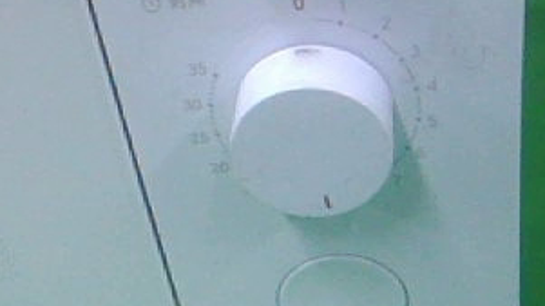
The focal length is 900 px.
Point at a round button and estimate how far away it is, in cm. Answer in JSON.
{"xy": [344, 301], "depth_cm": 24.5}
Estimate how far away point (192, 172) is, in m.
0.224
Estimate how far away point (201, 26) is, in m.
0.200
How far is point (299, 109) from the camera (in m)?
0.192
